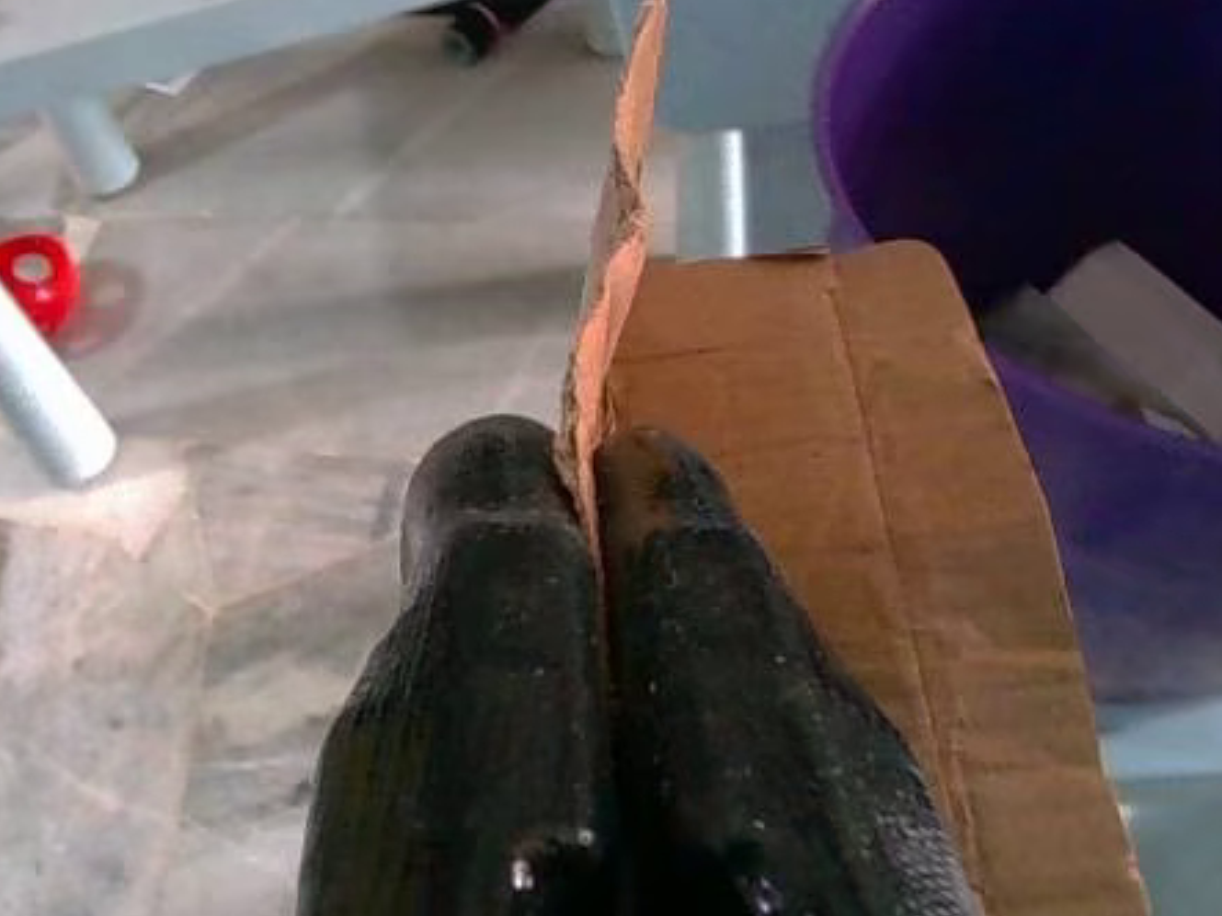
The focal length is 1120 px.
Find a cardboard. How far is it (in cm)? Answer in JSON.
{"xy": [828, 379], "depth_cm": 14.9}
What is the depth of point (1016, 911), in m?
0.108
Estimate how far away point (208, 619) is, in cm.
102.1
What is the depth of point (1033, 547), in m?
0.125
